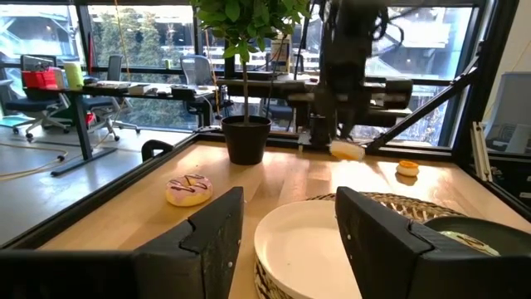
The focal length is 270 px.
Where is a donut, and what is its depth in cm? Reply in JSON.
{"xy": [188, 188], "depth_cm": 43.7}
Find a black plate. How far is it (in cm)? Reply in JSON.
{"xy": [508, 240], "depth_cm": 33.9}
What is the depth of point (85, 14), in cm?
312.8
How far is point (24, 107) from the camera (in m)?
2.893
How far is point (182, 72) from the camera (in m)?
2.956
